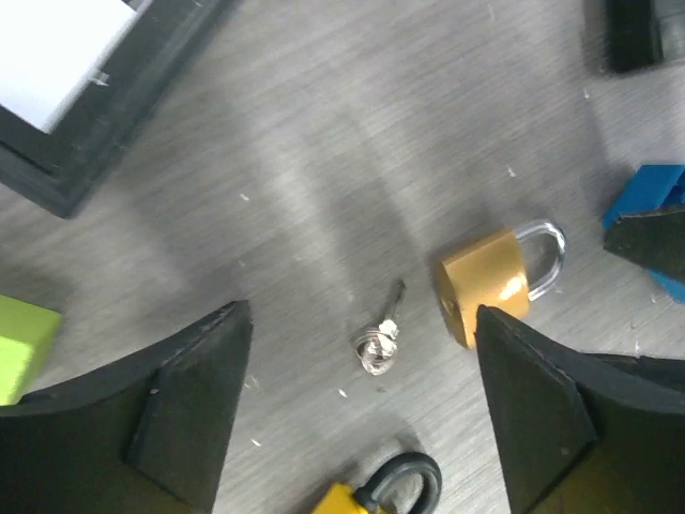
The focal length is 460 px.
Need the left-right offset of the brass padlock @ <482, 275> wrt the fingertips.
Right by 0.043 m.
